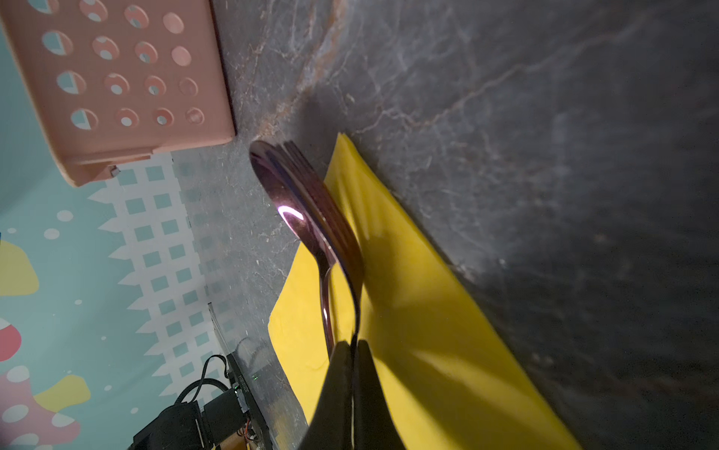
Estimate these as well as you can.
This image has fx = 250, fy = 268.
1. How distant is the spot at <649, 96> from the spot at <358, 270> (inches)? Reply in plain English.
Around 2.9 inches, point to point.
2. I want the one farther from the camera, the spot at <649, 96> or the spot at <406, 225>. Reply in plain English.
The spot at <406, 225> is more distant.
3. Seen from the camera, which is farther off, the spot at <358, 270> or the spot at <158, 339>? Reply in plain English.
My answer is the spot at <158, 339>.
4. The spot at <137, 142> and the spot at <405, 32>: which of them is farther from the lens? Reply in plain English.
That would be the spot at <137, 142>.
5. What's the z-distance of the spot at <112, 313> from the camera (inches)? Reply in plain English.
Looks like 22.0 inches.
